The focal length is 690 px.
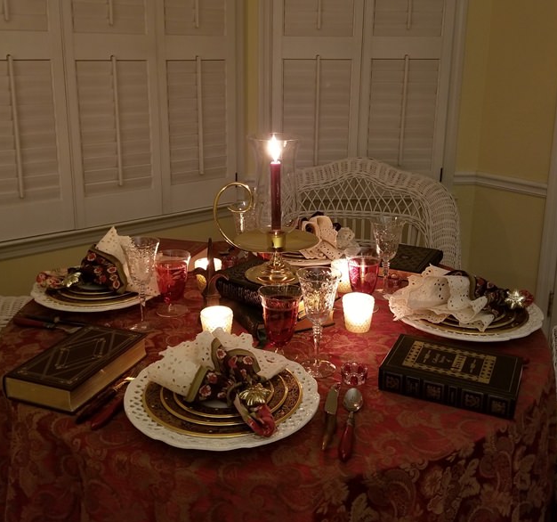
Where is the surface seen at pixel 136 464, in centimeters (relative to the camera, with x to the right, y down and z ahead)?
(-23, 32, 110)

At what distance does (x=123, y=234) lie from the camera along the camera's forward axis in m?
2.86

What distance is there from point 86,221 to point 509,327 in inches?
69.8

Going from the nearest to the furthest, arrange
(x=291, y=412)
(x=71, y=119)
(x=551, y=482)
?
1. (x=291, y=412)
2. (x=551, y=482)
3. (x=71, y=119)

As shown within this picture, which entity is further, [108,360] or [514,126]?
[514,126]

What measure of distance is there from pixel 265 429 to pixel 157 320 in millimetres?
610

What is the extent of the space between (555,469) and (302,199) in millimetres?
1563

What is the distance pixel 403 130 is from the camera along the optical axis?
3.07 m

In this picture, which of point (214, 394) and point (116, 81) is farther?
point (116, 81)

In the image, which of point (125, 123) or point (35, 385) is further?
point (125, 123)

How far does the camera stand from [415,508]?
44.3 inches

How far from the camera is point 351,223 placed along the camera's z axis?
318 centimetres

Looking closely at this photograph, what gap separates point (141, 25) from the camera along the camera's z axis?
8.91 feet

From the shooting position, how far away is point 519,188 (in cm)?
303

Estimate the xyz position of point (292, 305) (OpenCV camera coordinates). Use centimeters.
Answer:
(3, 8, 133)

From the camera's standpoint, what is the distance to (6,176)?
8.20 ft

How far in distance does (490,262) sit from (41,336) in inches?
88.2

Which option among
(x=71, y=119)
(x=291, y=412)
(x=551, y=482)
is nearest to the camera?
(x=291, y=412)

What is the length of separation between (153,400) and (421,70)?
7.40 ft

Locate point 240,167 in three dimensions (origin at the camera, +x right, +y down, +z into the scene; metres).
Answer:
(-0.17, -0.43, 3.17)

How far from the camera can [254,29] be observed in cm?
303

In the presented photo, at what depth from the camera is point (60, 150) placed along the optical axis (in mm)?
2605

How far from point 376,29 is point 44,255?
5.46 ft
